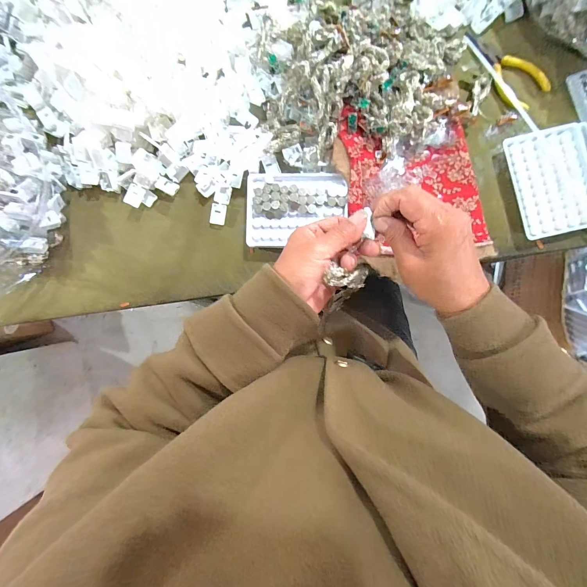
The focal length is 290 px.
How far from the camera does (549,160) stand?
0.362 meters

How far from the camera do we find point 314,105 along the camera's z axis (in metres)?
0.357

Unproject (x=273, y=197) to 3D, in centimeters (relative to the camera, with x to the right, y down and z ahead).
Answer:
(-2.5, -12.3, 37.5)

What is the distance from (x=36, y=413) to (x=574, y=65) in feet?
4.862

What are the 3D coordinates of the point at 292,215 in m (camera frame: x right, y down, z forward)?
(-0.001, -0.101, 0.379)

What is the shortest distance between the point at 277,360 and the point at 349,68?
337 mm

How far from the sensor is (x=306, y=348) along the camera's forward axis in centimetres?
39.6

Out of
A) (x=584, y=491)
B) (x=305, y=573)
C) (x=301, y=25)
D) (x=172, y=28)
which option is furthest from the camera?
(x=172, y=28)

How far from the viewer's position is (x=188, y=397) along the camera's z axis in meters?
0.265

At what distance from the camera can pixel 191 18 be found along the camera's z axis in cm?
38.0

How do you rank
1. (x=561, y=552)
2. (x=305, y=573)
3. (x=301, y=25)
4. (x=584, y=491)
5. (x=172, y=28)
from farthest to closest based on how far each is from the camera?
(x=172, y=28) → (x=301, y=25) → (x=584, y=491) → (x=561, y=552) → (x=305, y=573)

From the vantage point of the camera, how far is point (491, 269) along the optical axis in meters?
0.977

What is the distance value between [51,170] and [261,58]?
0.315m

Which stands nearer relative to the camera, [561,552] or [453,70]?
[561,552]

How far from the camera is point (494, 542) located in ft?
0.392

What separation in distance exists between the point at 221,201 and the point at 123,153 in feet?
0.461

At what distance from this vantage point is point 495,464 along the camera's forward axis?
0.629ft

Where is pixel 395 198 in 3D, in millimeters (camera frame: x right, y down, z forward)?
(88, -82, 251)

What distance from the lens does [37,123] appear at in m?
0.406

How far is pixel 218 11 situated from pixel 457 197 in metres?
0.395

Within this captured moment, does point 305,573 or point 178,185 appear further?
point 178,185

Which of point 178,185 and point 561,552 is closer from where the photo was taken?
point 561,552

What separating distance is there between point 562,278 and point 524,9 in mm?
653
